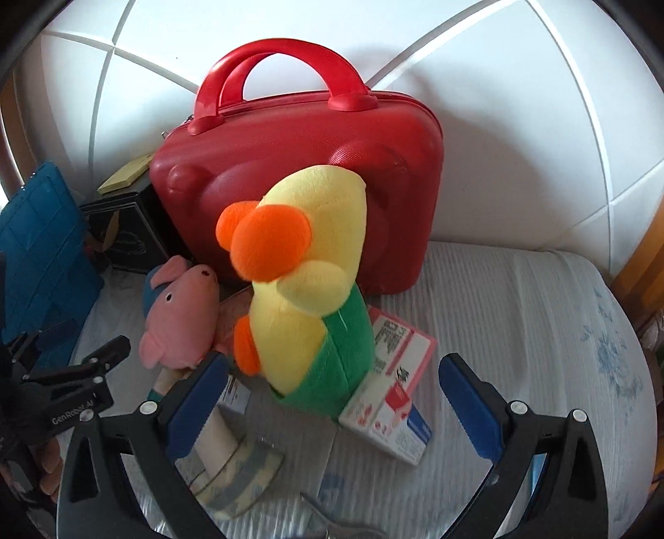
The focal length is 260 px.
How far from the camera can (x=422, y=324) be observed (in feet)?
0.962

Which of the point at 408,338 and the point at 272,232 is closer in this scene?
the point at 272,232

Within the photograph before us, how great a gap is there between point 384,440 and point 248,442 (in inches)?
6.33

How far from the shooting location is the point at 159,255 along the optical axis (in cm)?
32.6

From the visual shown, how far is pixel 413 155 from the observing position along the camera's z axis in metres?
0.160

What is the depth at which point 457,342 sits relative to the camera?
27.3 cm

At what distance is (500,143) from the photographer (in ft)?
0.826

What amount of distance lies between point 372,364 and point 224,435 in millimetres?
185

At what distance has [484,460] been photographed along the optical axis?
0.180 metres

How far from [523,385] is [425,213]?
0.237 metres

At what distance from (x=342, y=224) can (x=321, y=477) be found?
0.758 ft

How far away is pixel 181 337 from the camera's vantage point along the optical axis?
205 millimetres

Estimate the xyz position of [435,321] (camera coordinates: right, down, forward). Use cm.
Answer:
(12.8, 5.1, 29.4)

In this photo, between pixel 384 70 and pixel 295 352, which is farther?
pixel 384 70

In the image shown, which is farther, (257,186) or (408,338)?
(408,338)

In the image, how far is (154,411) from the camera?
6.0 centimetres

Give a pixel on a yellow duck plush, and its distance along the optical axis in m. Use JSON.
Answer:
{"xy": [306, 290], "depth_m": 0.119}

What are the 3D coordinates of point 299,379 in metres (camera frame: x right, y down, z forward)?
(-0.020, 0.059, 0.144)

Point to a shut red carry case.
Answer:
[299,165]
